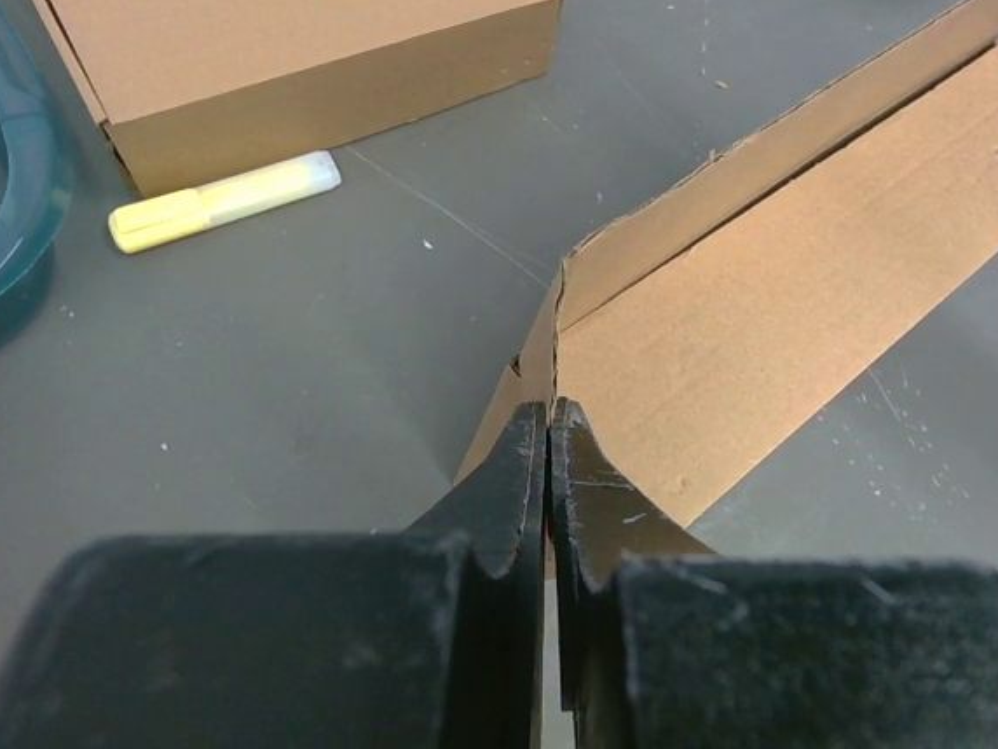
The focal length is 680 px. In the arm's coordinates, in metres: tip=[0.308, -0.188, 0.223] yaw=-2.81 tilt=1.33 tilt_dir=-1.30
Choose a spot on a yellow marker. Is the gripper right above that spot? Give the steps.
Yellow marker: pixel (178, 215)
Where the gripper would land: (471, 551)
Offset right in the image ≈ -0.161 m
Offset up in the image ≈ 0.157 m
Image right, in the arm's axes = (cos(yaw), sin(yaw)) = (cos(-2.81), sin(-2.81)) = (-0.946, -0.326)
Image up, in the arm's axes = (-sin(yaw), cos(yaw)) = (0.326, -0.946)
Move = offset right * image right + offset up * image up = -0.161 * (-0.946, -0.326) + 0.157 * (0.326, -0.946) = (0.203, -0.096) m
Goal = tip + move = (0.308, -0.188) + (0.203, -0.096) = (0.511, -0.284) m
Distance to move = sqrt(0.203^2 + (-0.096)^2) = 0.225 m
Lined up (within 0.02 m)? 0.225 >= 0.02, so no
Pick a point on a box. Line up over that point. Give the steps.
Box: pixel (232, 42)
Where the gripper would land: (471, 551)
Offset right in the image ≈ -0.138 m
Offset up in the image ≈ 0.231 m
Image right, in the arm's axes = (cos(yaw), sin(yaw)) = (cos(-2.81), sin(-2.81)) = (-0.946, -0.326)
Image up, in the arm's axes = (-sin(yaw), cos(yaw)) = (0.326, -0.946)
Move = offset right * image right + offset up * image up = -0.138 * (-0.946, -0.326) + 0.231 * (0.326, -0.946) = (0.206, -0.174) m
Goal = tip + move = (0.308, -0.188) + (0.206, -0.174) = (0.514, -0.362) m
Distance to move = sqrt(0.206^2 + (-0.174)^2) = 0.270 m
Lined up already (within 0.02 m)? 0.270 >= 0.02, so no
